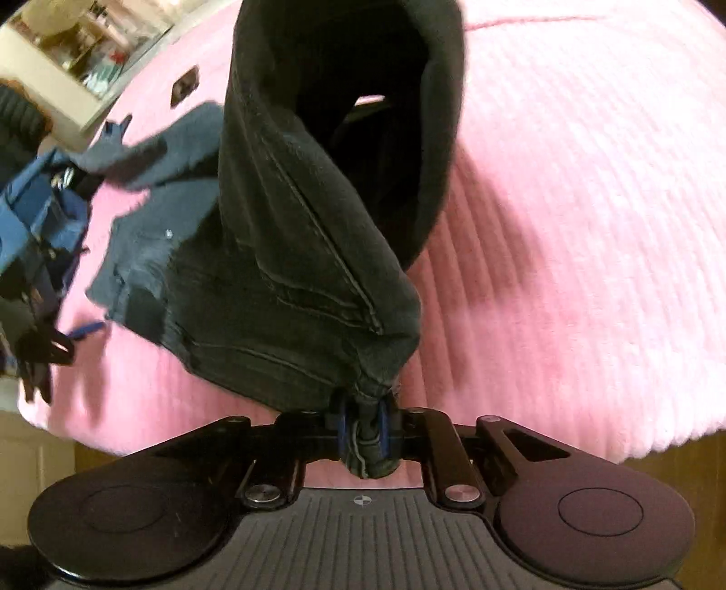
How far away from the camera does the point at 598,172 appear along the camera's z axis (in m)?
0.145

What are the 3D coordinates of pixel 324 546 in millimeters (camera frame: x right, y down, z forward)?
(-7, 37, 45)

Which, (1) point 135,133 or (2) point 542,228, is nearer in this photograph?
(2) point 542,228

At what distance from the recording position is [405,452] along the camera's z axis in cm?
9.0

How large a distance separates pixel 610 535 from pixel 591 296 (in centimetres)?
12.6

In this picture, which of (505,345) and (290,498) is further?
(505,345)

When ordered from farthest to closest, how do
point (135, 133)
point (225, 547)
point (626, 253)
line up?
point (135, 133), point (626, 253), point (225, 547)

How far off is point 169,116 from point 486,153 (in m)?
0.453

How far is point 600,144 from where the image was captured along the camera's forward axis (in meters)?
0.148

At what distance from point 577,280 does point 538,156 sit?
3.07 inches

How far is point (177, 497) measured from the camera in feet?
0.166

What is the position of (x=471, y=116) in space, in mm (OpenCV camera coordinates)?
(68, -128, 183)

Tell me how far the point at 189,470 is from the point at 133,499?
0.016 m

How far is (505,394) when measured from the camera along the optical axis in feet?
0.461

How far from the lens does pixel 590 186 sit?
5.72 inches

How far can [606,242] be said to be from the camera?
5.37 inches

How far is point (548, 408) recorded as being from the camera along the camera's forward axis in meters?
0.132

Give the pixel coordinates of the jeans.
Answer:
[291, 254]
